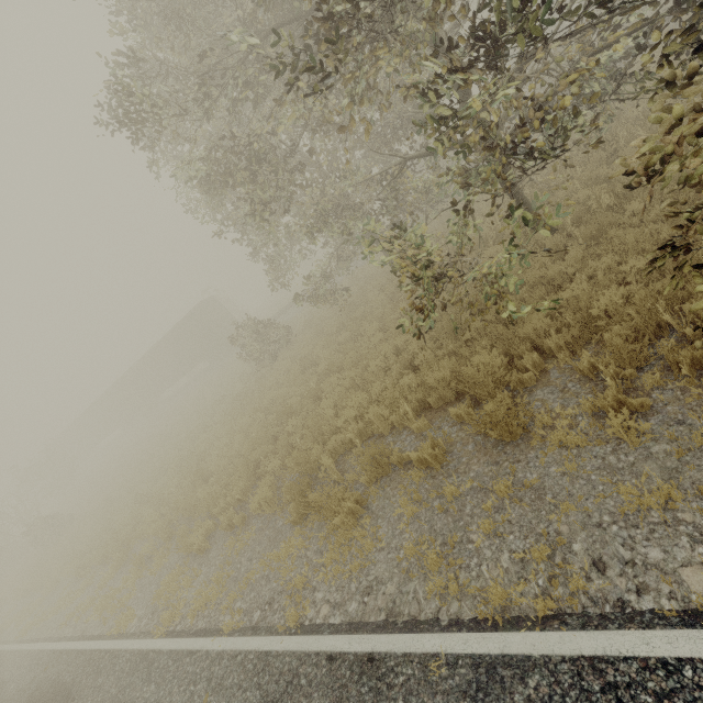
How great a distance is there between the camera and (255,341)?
1764 centimetres

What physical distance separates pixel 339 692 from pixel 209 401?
19.8m

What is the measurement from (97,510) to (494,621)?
22.8 m

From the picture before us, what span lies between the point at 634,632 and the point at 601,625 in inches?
8.8

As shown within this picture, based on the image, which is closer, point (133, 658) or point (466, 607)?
point (466, 607)

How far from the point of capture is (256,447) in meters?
10.2

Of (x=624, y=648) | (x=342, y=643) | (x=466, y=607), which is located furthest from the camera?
(x=342, y=643)

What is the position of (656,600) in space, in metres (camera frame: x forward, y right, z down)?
(2.78, 2.41, 1.97)

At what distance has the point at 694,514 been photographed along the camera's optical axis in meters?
3.04

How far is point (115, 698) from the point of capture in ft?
19.8

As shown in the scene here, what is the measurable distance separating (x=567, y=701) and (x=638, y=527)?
1.56 m

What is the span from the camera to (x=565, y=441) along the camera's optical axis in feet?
14.1

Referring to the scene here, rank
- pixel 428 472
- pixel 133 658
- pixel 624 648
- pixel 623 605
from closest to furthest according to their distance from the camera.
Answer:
1. pixel 624 648
2. pixel 623 605
3. pixel 428 472
4. pixel 133 658

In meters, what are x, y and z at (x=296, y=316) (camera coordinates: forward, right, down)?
(25.02, -3.95, -2.46)

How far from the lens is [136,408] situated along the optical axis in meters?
33.9

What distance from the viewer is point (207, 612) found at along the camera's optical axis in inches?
255

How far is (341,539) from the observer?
18.3 feet

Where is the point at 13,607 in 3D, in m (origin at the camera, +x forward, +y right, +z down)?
(16.05, -15.42, 11.71)

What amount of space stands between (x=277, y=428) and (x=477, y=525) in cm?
783

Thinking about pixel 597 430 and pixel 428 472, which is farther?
pixel 428 472

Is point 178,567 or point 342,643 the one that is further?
point 178,567

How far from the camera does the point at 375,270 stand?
64.2 feet

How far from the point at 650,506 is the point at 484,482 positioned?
1749mm
